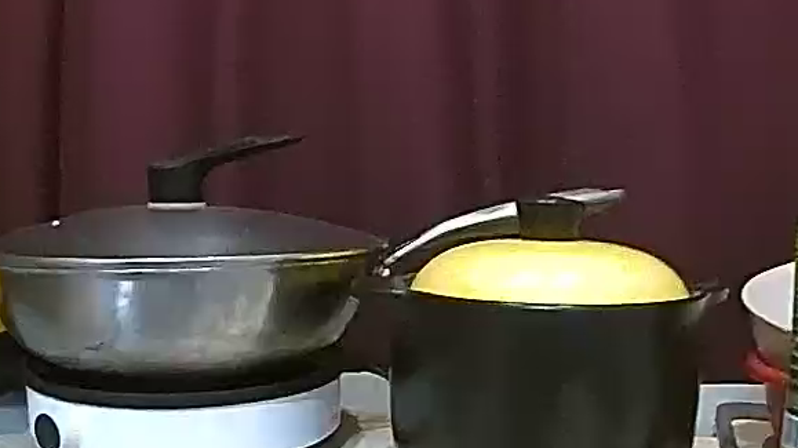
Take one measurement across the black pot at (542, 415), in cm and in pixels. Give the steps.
Real size ~ 20.7 cm
Edges: (389, 361), (699, 361)
Size in the image = 699 - 389 = 310 px
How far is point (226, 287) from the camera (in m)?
0.534
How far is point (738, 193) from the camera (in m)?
0.800
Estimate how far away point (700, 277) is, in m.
0.819
